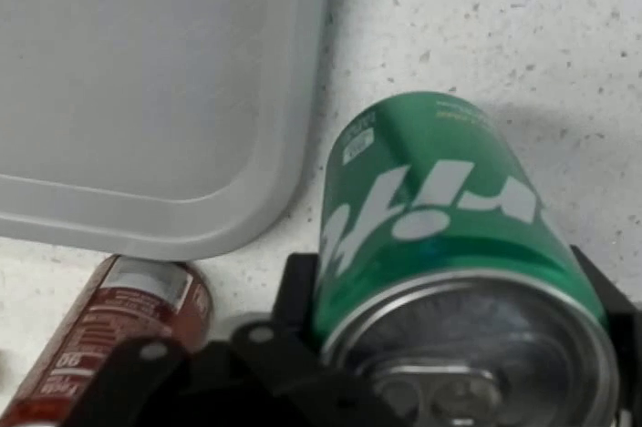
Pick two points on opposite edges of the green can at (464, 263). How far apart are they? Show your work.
Real size ~ 5.1 cm
Endpoints: (319, 275), (572, 255)
Apparent size = sqrt((572 - 319)**2 + (275 - 255)**2) = 254 px
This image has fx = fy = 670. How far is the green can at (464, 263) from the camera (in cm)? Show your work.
Depth = focal length * real size / apparent size = 670 * 5.1 / 254 = 13.5 cm
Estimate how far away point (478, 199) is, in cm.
13.6
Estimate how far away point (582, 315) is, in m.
0.121
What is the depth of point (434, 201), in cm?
13.6
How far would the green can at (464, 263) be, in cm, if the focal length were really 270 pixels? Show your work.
Depth = focal length * real size / apparent size = 270 * 5.1 / 254 = 5.4 cm
